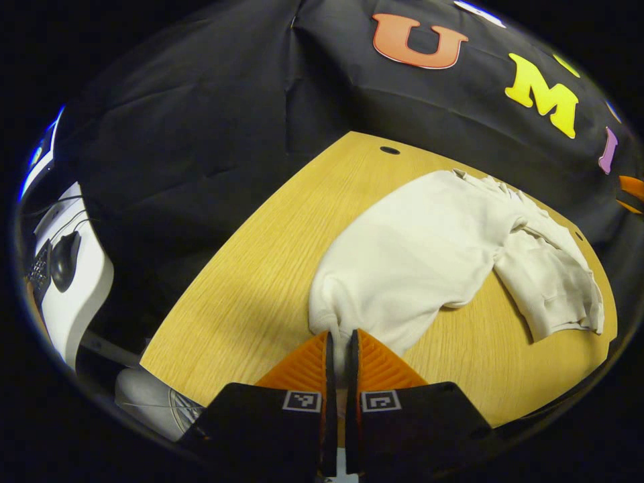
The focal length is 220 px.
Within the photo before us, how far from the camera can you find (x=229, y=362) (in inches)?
4.61

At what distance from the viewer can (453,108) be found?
17.43 inches

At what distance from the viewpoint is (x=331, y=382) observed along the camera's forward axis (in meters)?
0.079

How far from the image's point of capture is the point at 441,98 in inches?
17.22

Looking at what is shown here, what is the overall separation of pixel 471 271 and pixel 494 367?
0.116m

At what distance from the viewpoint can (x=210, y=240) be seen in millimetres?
719

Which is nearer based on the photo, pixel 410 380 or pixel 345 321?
pixel 410 380

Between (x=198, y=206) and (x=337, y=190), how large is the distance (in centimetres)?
53.8

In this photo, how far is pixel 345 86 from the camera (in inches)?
20.06

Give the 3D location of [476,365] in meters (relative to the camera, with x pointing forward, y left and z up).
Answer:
(0.116, -0.127, -0.121)

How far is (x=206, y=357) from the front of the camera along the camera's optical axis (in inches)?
4.59

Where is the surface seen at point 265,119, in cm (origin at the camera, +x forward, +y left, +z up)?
(56.5, 18.9, 43.6)

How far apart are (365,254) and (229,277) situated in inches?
4.87

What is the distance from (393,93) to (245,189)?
1.998ft

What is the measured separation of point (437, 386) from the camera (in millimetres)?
58

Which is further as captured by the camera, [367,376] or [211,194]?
[211,194]

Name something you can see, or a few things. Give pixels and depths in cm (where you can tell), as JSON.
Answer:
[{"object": "mouse", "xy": [64, 258]}, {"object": "garment", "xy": [414, 255], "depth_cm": 19.3}]

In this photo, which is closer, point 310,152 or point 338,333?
point 338,333
